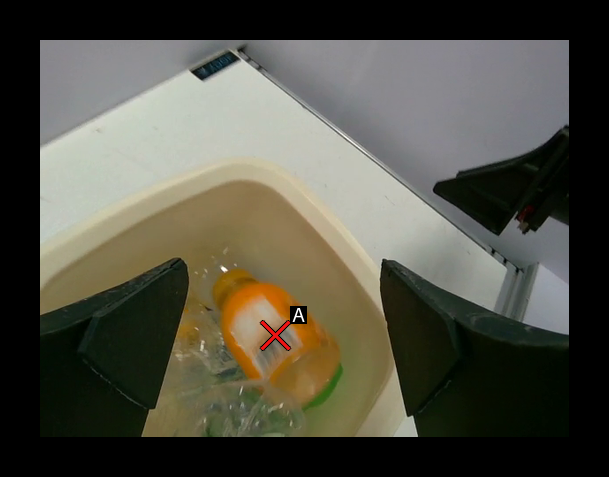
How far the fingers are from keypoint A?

4.7 inches.

